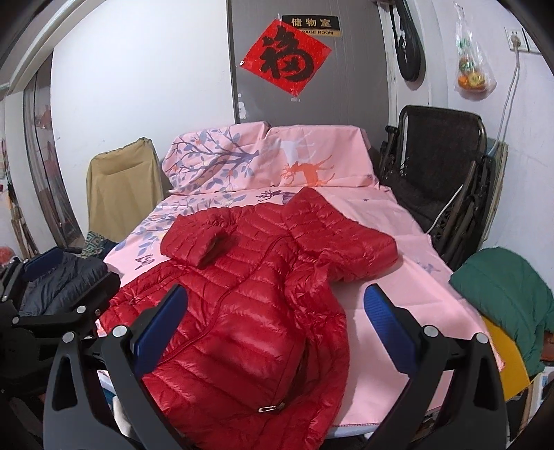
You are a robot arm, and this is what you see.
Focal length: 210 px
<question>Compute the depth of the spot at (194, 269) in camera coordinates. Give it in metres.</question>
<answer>0.458 m.</answer>
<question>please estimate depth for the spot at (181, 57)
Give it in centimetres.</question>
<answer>76.5 cm.</answer>
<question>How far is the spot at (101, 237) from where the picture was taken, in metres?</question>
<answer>0.867 m.</answer>
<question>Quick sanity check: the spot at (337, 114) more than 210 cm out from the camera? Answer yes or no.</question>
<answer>No.</answer>
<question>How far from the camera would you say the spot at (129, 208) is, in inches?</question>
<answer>35.9 in.</answer>
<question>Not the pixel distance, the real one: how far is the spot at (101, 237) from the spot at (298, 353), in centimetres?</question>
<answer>113.9 cm.</answer>
